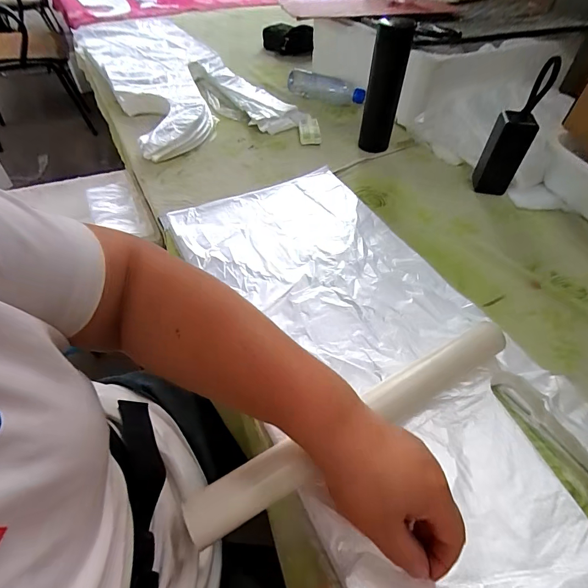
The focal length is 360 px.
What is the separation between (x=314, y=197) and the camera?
0.636m

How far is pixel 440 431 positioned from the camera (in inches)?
14.48

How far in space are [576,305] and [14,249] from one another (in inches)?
24.47

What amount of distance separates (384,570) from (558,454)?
0.223m

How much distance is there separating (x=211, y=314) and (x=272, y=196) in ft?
1.275

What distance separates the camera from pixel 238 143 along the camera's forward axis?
0.801m

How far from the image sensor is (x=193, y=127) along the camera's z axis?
0.751 m

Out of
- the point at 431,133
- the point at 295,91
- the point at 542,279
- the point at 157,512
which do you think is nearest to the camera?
the point at 157,512

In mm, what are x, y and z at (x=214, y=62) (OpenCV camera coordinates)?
(-212, -619, 975)

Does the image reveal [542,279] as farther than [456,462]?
Yes

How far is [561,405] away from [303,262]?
1.125 feet

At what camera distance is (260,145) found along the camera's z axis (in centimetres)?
77.8

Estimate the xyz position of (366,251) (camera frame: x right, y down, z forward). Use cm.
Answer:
(10.8, -6.3, 54.2)

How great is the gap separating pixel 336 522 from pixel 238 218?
439 millimetres

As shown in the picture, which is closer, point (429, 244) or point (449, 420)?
point (449, 420)

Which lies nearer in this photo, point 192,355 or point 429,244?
point 192,355

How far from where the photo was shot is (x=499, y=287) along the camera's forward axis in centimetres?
53.2

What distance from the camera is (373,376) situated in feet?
1.337

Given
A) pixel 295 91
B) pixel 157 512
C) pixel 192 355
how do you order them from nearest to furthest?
pixel 192 355 → pixel 157 512 → pixel 295 91

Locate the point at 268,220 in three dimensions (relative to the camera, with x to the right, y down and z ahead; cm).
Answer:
(-4.1, -11.7, 58.4)

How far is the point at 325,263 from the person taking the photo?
52.3 centimetres

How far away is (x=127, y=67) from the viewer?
0.981 metres
